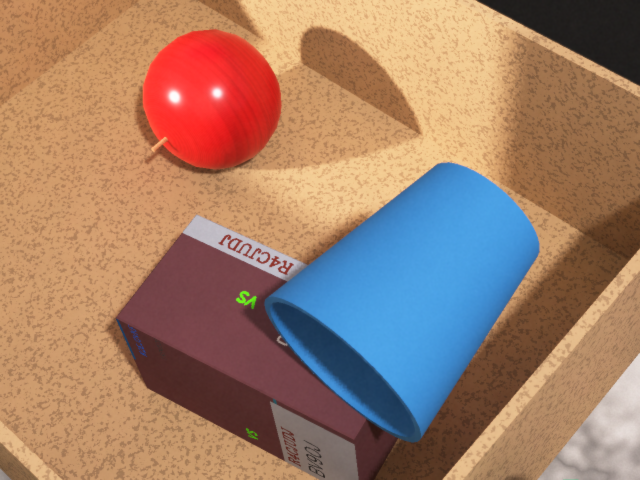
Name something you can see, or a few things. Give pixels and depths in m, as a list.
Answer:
- cup (408, 297): 0.394 m

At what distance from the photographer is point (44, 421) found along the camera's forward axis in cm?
54.2

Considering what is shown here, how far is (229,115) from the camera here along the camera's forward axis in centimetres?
57.1

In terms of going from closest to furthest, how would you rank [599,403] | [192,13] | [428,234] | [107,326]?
[428,234] < [599,403] < [107,326] < [192,13]

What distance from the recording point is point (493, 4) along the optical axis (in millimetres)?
1069

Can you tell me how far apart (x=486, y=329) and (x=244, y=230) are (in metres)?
0.21

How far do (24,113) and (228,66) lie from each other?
0.16 metres

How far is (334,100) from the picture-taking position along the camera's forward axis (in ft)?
2.14

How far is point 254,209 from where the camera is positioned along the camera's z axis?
1.996 ft

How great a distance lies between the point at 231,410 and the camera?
503mm

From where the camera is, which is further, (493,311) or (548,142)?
(548,142)

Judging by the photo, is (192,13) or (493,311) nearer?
(493,311)

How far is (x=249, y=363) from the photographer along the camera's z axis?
47.1cm

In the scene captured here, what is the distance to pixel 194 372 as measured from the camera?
1.607ft

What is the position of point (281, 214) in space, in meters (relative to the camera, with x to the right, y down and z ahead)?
(-0.022, -0.014, 0.605)

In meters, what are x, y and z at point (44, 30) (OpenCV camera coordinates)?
(-0.170, -0.129, 0.664)

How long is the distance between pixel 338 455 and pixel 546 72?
8.11 inches

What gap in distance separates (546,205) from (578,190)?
0.03 metres
